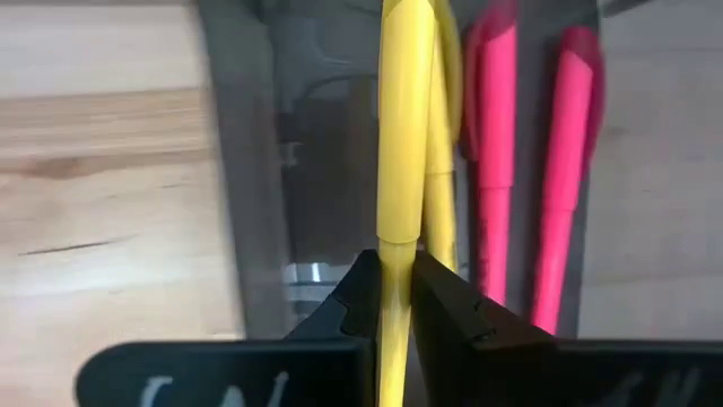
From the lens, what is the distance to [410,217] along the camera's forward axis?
87 mm

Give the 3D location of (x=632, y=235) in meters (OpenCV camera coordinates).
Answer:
(0.106, 0.011, 0.144)

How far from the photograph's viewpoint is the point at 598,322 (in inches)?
6.00

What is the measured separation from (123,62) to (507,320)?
0.429 feet

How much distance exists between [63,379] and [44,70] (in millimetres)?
107

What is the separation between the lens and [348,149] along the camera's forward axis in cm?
12.9

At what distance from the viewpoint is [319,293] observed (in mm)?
138

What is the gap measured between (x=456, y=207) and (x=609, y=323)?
0.086 meters

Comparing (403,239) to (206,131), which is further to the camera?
(206,131)

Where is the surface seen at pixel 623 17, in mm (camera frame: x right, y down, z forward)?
(90, -66, 126)

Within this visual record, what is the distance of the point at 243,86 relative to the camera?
120 mm

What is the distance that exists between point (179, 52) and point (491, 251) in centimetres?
12.8

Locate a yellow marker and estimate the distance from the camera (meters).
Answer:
[403, 124], 0.077 meters

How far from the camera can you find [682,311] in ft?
0.510

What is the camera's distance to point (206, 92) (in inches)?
4.68

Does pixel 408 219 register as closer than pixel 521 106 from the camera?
Yes

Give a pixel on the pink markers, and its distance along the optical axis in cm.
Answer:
(495, 158), 13.0 cm

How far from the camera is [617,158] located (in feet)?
0.445
